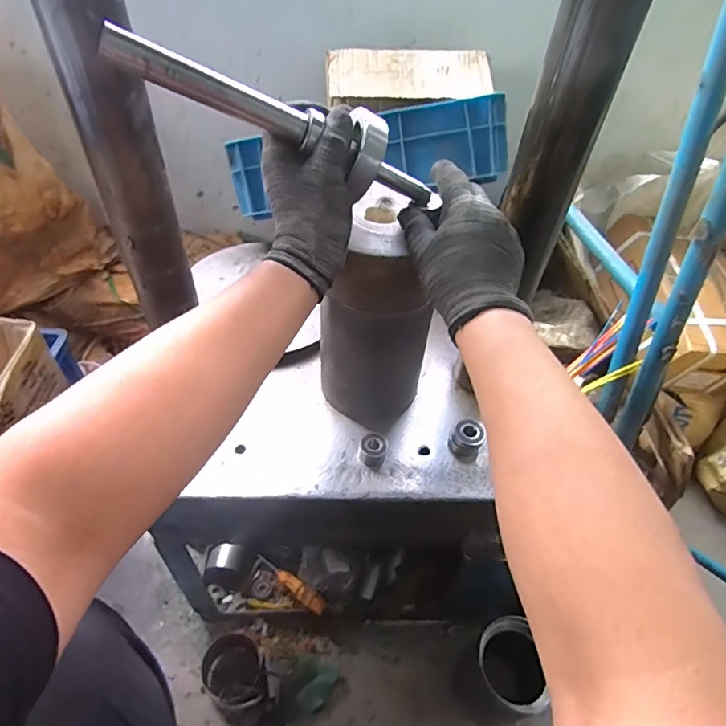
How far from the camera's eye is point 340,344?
55.9 centimetres

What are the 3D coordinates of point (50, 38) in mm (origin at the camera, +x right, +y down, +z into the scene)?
(-234, -244, 369)

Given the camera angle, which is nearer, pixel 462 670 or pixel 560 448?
pixel 560 448

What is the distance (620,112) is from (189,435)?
1.15m

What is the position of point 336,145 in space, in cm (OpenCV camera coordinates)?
(-2.2, -17.4, 39.4)

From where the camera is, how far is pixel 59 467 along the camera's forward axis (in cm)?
25.9

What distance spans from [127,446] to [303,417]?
36.1 cm

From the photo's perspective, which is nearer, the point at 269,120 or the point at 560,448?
the point at 560,448

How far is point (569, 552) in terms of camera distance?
0.807 ft

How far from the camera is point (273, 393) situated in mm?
653

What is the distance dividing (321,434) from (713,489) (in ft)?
2.97

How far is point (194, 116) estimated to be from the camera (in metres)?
1.02

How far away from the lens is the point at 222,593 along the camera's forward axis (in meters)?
0.89

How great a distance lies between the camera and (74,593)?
26.6 centimetres

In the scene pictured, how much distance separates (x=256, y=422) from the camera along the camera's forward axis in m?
0.63

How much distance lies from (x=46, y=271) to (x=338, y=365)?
825mm

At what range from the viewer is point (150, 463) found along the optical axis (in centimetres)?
29.7

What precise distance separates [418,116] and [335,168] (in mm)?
429

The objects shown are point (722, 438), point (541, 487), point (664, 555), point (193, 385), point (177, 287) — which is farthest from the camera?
point (722, 438)

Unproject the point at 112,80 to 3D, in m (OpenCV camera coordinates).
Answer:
(-0.201, -0.227, 0.395)

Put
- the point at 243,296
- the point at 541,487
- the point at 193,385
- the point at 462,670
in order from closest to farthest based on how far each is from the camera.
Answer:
the point at 541,487 → the point at 193,385 → the point at 243,296 → the point at 462,670

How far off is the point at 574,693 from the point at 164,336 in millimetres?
317

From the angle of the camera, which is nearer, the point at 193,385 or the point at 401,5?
the point at 193,385
